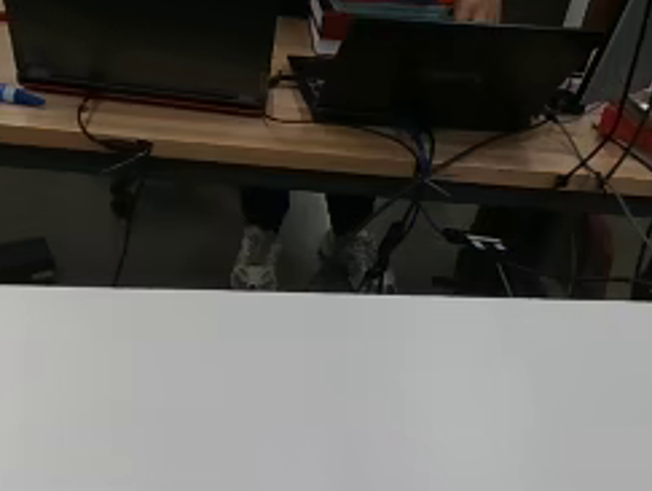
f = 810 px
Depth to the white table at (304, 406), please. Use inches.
23.1
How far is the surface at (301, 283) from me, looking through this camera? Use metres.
2.250
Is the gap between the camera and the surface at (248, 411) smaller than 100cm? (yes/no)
Yes
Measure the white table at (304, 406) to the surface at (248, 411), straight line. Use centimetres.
4.1
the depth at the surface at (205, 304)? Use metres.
0.660
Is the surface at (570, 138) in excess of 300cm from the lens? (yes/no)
No
